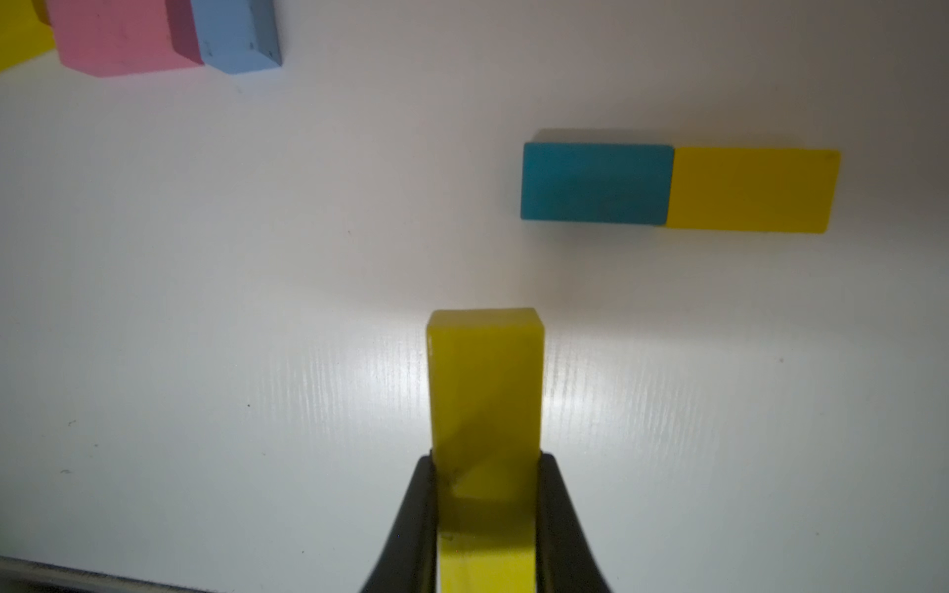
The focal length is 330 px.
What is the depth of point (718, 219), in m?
0.136
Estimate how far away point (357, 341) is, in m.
0.175
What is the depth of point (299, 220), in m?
0.168
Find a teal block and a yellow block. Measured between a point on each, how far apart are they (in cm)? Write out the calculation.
Teal block: at (596, 183), depth ≈ 13.9 cm
Yellow block: at (751, 190), depth ≈ 13.4 cm
Gap in the image plane ≈ 6.1 cm
Depth gap = 13.9 - 13.4 = 0.5 cm
Total distance = √(gap in the image plane² + depth gap²) = √(6.1² + 0.5²) = 6.1 cm
